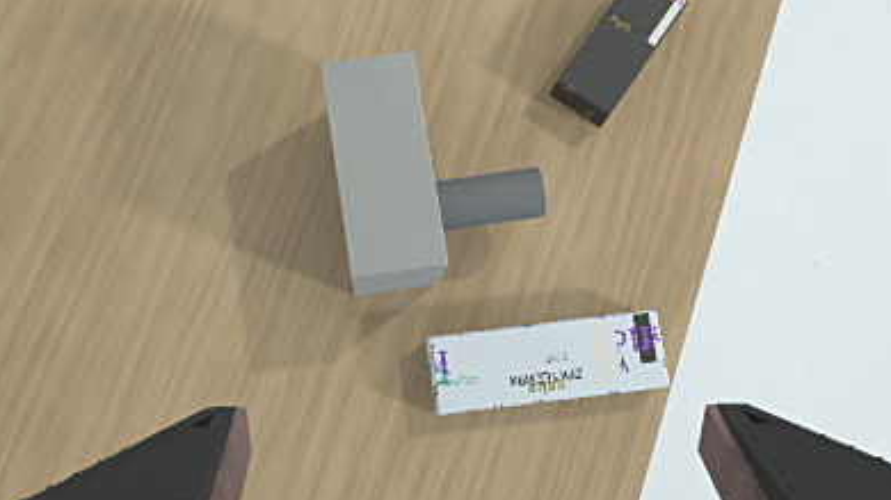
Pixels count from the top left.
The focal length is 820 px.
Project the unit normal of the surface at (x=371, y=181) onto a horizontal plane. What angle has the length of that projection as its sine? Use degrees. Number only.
0

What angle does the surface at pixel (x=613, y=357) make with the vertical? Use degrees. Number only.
90

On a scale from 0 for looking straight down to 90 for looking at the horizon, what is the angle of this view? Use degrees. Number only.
12

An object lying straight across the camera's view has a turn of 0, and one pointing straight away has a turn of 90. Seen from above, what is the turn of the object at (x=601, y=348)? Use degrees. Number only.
8

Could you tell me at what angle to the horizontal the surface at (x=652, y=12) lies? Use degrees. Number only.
0

